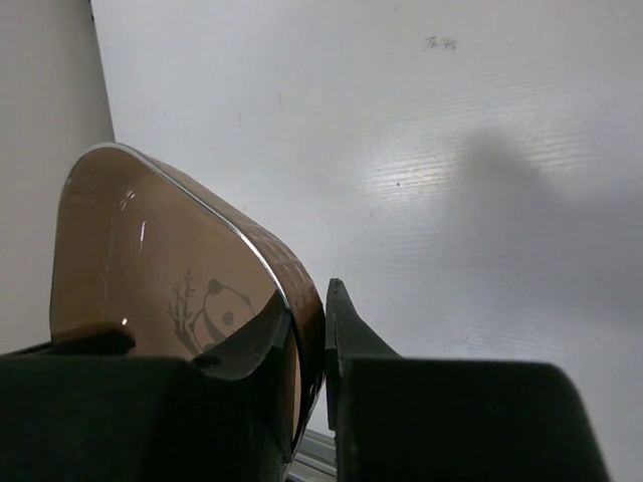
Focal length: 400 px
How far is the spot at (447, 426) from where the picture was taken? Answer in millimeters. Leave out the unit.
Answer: 30
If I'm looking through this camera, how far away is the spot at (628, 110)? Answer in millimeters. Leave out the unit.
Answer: 242
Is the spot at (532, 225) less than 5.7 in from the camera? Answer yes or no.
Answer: no
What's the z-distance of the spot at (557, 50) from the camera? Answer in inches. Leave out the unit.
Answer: 10.2
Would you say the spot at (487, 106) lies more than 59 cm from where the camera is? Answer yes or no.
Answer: no
